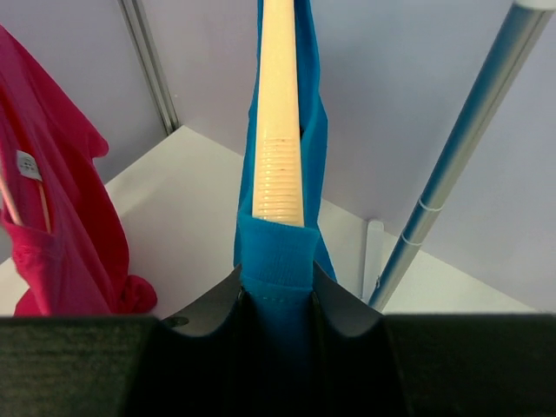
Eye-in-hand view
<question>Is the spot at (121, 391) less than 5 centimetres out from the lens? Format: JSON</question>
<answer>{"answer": true}</answer>
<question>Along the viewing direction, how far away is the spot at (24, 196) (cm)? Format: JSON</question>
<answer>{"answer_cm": 27}</answer>
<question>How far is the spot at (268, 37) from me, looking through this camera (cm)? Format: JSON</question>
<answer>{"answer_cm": 12}</answer>
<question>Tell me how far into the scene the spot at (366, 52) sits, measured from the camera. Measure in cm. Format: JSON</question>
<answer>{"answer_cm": 42}</answer>
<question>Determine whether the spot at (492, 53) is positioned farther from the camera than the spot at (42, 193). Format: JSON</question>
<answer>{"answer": false}</answer>
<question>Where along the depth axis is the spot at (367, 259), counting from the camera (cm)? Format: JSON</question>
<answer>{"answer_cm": 60}</answer>
